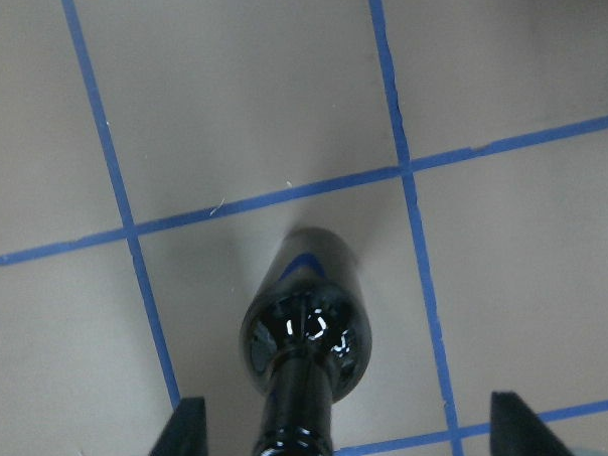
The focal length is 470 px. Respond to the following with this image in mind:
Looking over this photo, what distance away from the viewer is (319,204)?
15.44 inches

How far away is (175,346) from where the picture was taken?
420 mm

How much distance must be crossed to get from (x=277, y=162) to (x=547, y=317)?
0.265 metres

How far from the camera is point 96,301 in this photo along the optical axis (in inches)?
16.50

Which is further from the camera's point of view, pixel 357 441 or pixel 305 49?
pixel 357 441

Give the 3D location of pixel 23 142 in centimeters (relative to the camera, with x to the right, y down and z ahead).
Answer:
(-24.0, -7.3, 40.3)

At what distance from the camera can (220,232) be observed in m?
0.402

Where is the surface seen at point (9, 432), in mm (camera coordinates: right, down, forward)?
(-280, 195, 445)

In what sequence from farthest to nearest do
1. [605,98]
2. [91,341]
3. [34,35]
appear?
[91,341]
[34,35]
[605,98]

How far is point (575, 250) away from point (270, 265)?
257 mm

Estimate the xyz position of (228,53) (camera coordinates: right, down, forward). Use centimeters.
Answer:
(-6.2, -14.2, 38.0)

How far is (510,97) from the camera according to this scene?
36.9 cm

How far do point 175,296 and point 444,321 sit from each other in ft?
0.773

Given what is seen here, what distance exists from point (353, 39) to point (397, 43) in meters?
0.035

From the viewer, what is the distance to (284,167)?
390 millimetres

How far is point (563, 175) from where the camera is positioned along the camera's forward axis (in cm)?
37.5

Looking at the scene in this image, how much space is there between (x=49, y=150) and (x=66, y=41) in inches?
3.60

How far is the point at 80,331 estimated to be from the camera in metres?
0.424

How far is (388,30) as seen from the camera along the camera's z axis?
14.50 inches

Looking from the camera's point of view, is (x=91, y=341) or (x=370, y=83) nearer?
(x=370, y=83)

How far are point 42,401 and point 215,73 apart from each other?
340mm

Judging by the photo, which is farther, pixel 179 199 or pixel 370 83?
pixel 179 199

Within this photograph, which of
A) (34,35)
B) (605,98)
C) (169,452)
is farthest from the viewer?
(34,35)
